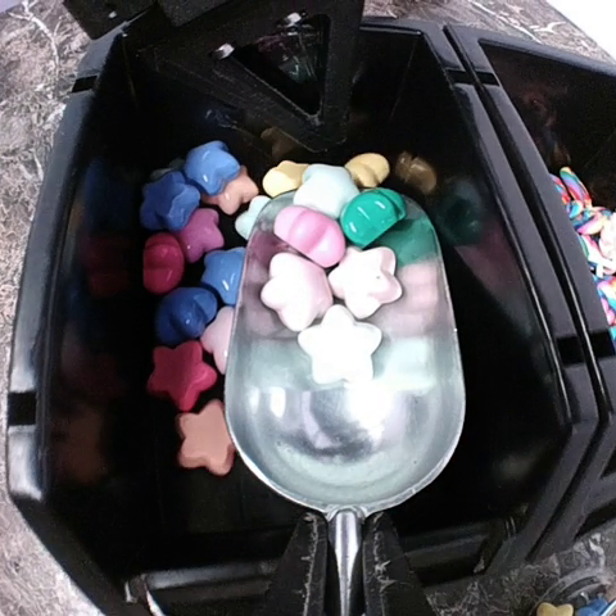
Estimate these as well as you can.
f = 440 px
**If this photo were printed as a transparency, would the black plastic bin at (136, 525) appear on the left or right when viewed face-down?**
right

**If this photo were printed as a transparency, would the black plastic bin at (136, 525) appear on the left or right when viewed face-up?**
left

